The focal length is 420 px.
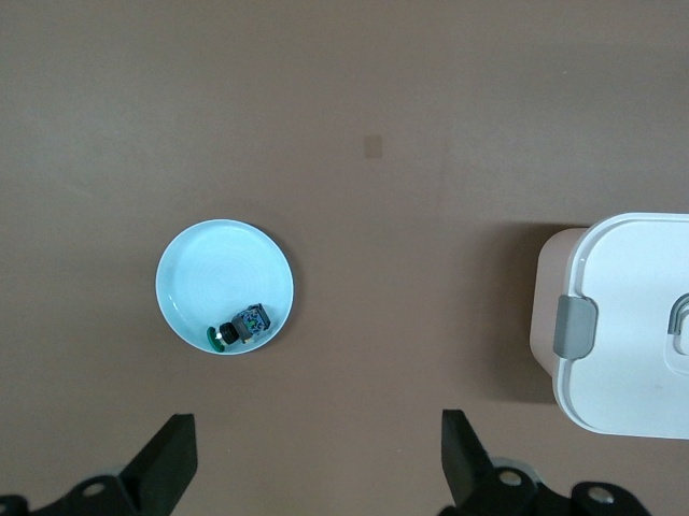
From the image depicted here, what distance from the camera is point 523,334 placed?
58.3 cm

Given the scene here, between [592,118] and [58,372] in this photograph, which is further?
[58,372]

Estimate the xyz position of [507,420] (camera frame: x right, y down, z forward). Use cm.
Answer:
(23.1, 22.9, 60.1)

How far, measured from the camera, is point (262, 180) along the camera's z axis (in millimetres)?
556

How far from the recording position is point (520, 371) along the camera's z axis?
59.1cm

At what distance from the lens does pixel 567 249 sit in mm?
450

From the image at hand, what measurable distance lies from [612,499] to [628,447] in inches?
25.99

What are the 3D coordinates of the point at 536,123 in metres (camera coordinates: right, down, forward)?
(0.248, -0.184, 0.544)

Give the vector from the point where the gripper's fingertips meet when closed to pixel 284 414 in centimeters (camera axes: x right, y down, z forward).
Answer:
(-8.1, 15.7, 43.7)

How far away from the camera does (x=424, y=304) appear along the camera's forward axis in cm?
57.8

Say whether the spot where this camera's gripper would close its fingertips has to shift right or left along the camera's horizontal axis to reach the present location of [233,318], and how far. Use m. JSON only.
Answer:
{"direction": "left", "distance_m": 0.141}

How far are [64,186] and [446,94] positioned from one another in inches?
20.67

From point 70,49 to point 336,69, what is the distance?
0.34 meters

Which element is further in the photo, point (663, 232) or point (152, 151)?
point (152, 151)

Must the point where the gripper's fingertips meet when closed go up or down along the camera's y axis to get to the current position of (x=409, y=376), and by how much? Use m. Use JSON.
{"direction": "down", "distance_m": 0.100}

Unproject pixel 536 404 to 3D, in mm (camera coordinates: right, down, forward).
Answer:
(272, 205, 598)

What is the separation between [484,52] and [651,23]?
8.36 inches

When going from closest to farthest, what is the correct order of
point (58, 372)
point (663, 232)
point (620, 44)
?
point (663, 232)
point (620, 44)
point (58, 372)

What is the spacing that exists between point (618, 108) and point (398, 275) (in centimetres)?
36.2

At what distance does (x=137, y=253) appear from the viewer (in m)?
0.57

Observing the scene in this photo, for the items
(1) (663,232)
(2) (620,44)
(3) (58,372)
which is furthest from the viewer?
(3) (58,372)

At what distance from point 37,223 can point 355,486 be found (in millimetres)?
586

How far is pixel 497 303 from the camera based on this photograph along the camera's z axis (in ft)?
1.90

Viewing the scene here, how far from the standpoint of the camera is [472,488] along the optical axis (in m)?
0.11

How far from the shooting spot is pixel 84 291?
57.8cm

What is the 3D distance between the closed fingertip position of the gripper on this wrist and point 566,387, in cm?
37.4
